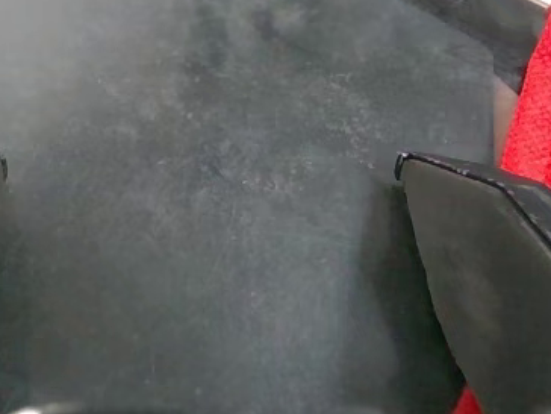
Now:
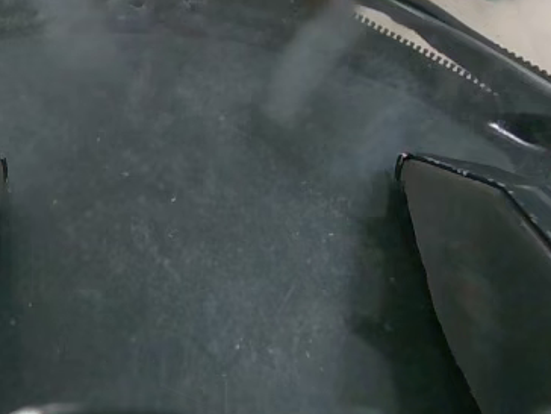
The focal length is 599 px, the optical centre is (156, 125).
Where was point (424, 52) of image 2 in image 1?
out of view
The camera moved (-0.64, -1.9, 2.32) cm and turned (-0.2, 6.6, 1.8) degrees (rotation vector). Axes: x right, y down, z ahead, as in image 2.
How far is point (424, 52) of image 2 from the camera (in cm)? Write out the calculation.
Same point in image 1: out of view, so can't triangulate
Estimated depth ≈ 11.5 cm
